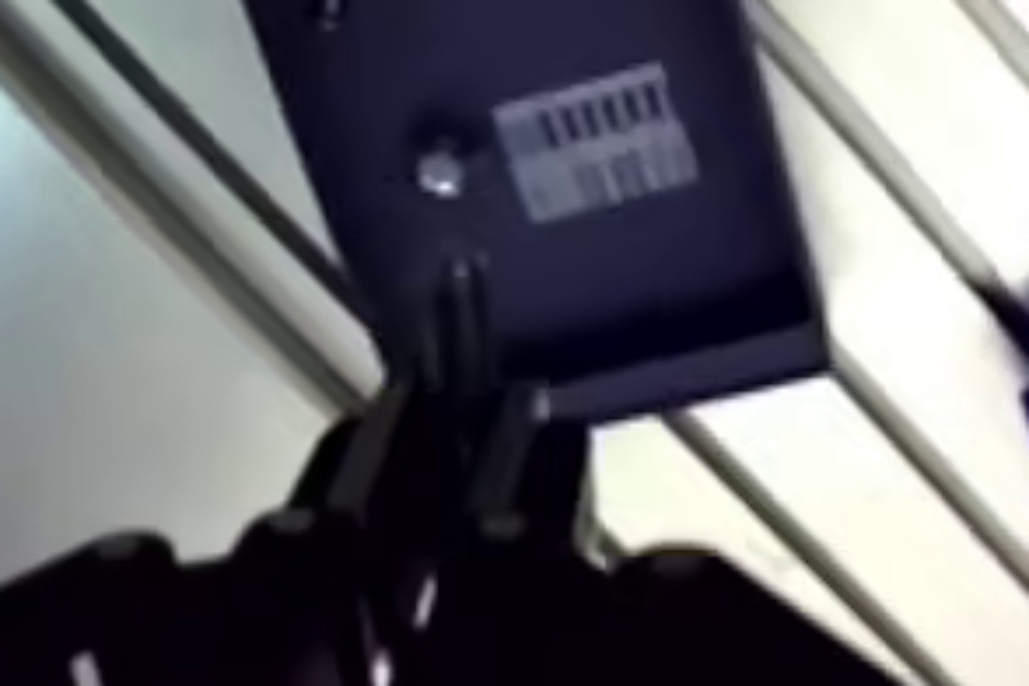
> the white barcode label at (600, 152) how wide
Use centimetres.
3.5 cm
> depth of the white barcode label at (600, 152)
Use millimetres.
375 mm
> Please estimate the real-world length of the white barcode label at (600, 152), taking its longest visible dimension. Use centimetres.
5.0 cm
